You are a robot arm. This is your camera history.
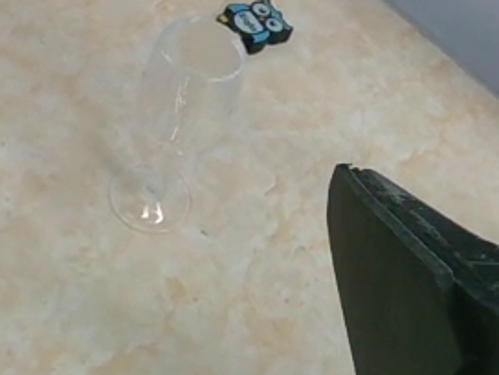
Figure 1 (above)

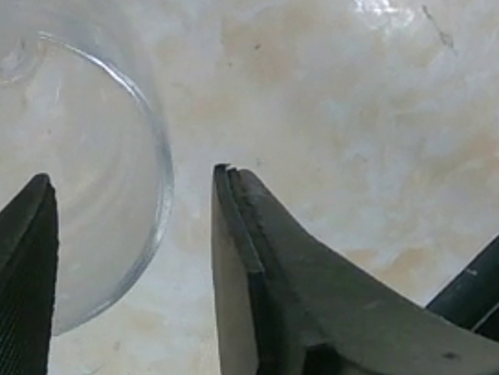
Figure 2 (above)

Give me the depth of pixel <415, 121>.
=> 34.6 cm.
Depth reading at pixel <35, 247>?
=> 11.0 cm.
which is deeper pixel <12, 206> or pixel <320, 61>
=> Pixel <320, 61>.
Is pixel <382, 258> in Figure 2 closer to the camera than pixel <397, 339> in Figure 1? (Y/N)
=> N.
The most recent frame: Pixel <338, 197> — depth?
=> 34.8 cm.
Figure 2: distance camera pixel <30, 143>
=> 30.4 cm.
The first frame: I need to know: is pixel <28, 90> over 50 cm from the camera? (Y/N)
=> Y.
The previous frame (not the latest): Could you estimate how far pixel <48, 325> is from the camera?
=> 57.0 cm.
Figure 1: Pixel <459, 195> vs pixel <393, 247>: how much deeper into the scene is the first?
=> 64.5 cm.
